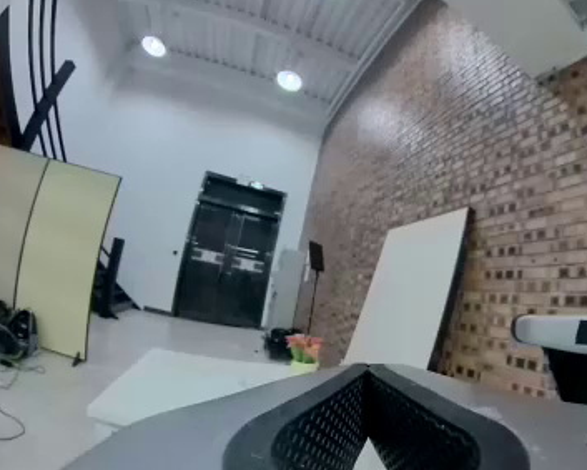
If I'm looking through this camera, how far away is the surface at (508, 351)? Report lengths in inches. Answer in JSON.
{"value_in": 33.0}
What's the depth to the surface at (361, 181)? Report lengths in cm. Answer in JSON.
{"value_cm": 320.3}
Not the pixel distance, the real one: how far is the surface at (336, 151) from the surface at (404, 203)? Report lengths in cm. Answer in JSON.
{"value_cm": 311.4}
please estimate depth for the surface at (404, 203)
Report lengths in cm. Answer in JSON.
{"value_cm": 206.8}
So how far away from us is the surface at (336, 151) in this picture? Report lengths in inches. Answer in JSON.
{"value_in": 191.1}
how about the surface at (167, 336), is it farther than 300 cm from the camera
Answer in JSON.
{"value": true}
